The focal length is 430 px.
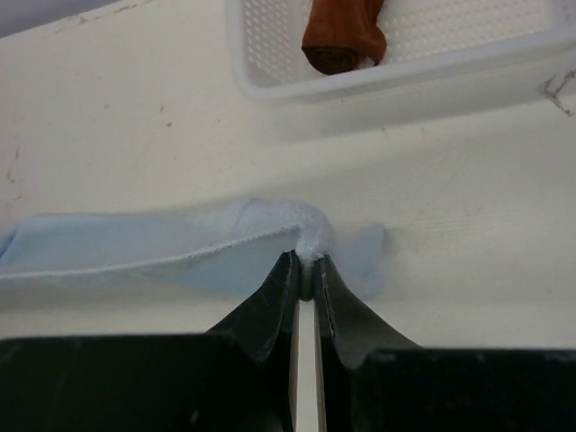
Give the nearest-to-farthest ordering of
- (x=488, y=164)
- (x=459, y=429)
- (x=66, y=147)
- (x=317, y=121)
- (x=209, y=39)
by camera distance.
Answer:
1. (x=459, y=429)
2. (x=488, y=164)
3. (x=317, y=121)
4. (x=209, y=39)
5. (x=66, y=147)

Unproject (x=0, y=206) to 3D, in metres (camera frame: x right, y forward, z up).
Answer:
(-0.410, 0.624, 0.014)

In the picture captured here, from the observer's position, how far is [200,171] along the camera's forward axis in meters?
0.523

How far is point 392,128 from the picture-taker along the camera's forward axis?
45.2 centimetres

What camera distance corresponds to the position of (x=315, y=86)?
1.231 feet

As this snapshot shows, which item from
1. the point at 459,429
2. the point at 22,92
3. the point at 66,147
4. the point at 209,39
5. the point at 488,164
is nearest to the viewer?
the point at 459,429

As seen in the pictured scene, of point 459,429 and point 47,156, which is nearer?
point 459,429

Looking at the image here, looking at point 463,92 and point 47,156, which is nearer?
point 463,92

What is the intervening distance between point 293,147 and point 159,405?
0.465 metres

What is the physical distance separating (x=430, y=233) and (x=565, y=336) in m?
0.150

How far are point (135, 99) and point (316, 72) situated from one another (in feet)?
0.830

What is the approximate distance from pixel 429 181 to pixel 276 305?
0.371m

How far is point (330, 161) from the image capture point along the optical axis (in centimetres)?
46.9

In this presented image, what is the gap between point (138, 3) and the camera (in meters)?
0.601

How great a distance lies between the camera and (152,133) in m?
0.557

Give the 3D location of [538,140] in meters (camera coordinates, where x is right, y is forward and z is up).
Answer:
(0.246, 0.401, 0.074)

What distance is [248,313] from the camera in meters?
0.090

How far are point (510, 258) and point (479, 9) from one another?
10.30 inches

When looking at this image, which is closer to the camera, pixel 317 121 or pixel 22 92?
pixel 317 121

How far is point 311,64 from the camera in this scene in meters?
0.441

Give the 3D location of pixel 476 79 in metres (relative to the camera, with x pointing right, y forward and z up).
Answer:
(0.197, 0.429, 0.142)

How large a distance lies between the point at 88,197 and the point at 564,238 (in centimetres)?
55.8

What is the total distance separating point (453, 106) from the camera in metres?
0.433
